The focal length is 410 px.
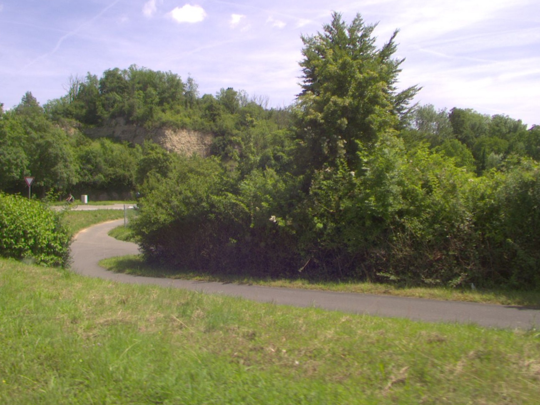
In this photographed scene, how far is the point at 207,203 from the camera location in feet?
49.3

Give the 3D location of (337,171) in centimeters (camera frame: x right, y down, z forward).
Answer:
(216, -95, 1344)

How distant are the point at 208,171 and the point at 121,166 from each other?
6493 cm

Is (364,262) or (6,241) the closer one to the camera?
(6,241)

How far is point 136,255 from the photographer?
74.1 ft

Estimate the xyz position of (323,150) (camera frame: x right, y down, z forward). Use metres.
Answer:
(1.64, -1.55, 12.78)

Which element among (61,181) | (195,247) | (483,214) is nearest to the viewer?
(483,214)

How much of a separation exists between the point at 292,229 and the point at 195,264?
4.55 meters

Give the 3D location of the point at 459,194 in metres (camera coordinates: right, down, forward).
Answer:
(4.58, -0.20, 10.42)

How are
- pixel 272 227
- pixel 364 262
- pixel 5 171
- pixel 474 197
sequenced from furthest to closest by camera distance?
pixel 5 171, pixel 272 227, pixel 364 262, pixel 474 197

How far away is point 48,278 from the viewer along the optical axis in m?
7.54

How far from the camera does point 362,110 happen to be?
13701 mm

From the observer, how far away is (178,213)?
16.2 meters

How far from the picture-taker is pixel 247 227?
1397 centimetres

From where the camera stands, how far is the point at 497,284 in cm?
1015

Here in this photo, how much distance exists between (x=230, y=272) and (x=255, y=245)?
1290 millimetres

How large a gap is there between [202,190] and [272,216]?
348 centimetres

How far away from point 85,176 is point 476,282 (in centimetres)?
7421

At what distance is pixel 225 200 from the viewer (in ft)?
46.5

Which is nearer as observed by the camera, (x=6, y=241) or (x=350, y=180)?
(x=6, y=241)

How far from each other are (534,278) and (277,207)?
6.84 metres

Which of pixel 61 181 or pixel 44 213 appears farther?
pixel 61 181

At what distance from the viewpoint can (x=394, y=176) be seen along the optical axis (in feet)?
38.8
